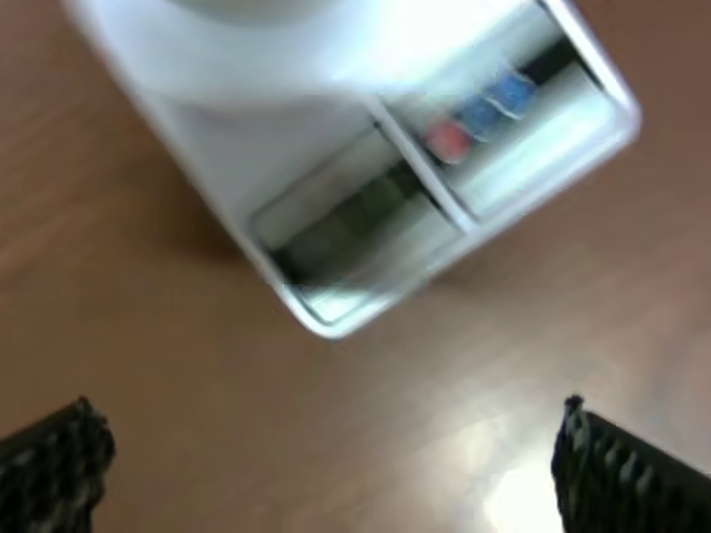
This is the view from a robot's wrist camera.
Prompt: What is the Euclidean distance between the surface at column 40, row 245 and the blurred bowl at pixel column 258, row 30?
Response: 15.3 cm

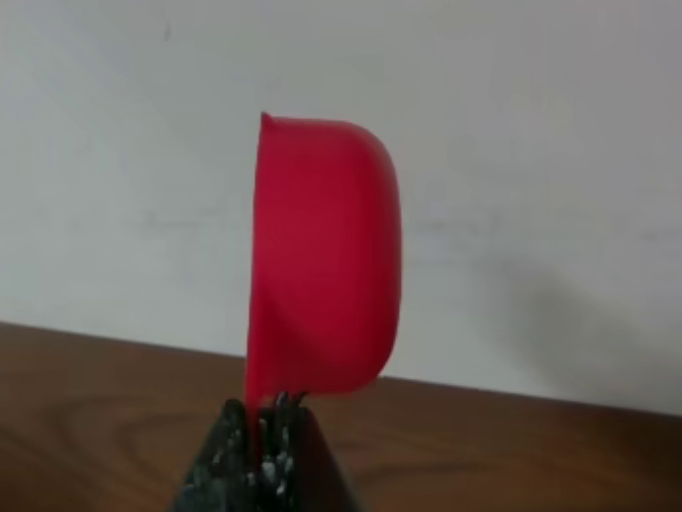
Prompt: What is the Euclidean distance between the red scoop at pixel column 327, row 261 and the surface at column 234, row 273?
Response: 43.3 cm

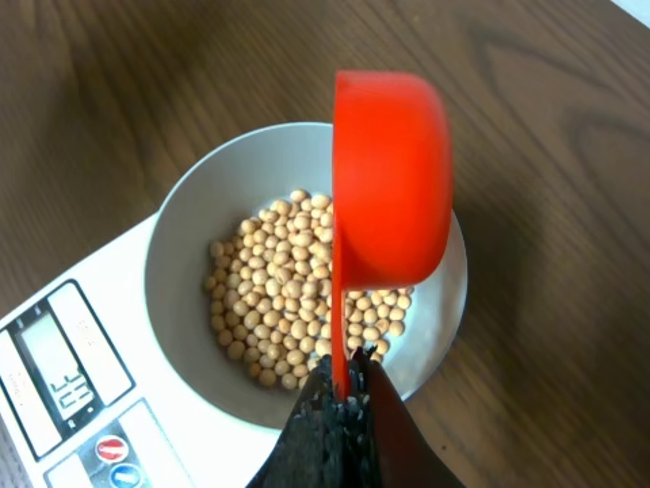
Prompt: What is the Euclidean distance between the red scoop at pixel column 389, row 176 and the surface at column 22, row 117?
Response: 29.6 cm

